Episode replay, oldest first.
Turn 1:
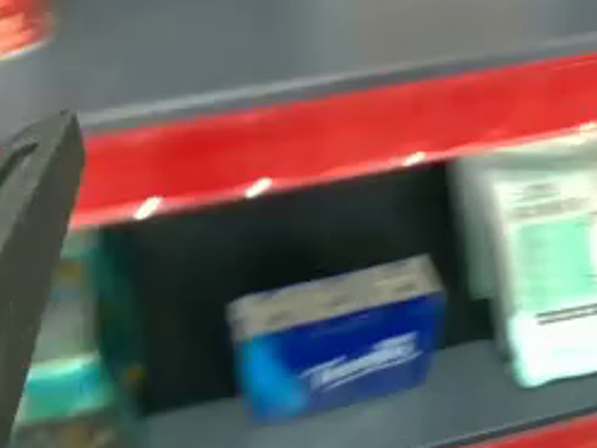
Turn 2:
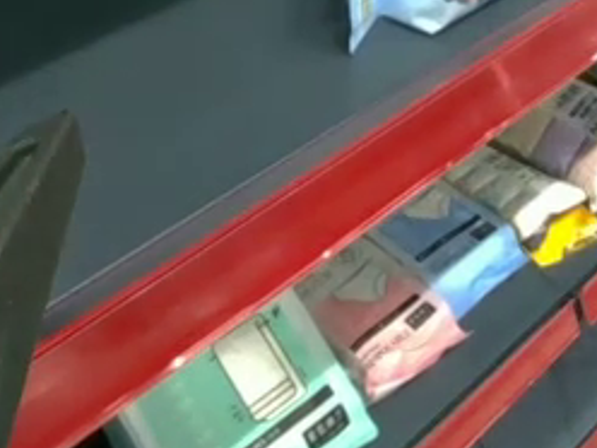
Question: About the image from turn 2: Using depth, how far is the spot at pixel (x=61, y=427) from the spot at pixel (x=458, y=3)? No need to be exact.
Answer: 261 millimetres.

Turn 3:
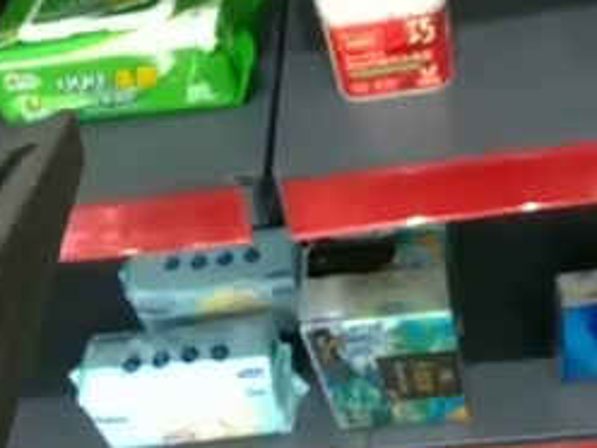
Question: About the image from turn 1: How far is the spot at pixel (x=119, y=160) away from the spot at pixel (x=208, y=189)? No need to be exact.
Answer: 46 millimetres.

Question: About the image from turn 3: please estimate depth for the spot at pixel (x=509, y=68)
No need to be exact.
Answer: 522 millimetres.

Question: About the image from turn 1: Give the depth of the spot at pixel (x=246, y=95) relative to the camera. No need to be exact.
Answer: 375 millimetres.

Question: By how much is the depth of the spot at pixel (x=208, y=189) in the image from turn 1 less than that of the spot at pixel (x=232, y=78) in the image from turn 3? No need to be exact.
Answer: 157 millimetres.

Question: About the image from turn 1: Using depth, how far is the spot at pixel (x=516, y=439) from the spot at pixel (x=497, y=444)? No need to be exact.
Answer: 19 millimetres.

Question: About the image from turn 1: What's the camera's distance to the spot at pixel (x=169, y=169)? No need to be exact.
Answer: 382 millimetres.

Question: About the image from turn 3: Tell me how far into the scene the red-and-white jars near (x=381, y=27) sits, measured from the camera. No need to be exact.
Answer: 485 millimetres.

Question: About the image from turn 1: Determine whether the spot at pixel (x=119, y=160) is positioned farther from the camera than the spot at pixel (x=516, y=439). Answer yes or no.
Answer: No.

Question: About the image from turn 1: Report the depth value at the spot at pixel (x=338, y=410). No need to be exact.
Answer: 714 millimetres.

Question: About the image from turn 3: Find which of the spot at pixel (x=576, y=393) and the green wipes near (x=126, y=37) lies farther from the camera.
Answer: The spot at pixel (x=576, y=393).

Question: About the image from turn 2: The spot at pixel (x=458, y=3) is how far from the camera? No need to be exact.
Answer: 376 millimetres.

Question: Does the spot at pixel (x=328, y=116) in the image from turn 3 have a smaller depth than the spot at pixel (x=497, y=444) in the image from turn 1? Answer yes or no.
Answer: Yes.

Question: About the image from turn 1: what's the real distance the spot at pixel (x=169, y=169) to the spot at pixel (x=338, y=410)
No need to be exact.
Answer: 397 millimetres.

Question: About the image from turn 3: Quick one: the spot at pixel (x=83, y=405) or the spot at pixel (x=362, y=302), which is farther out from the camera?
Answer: The spot at pixel (x=83, y=405).

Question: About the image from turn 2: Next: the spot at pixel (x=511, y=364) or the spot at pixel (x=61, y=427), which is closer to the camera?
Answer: The spot at pixel (x=61, y=427).

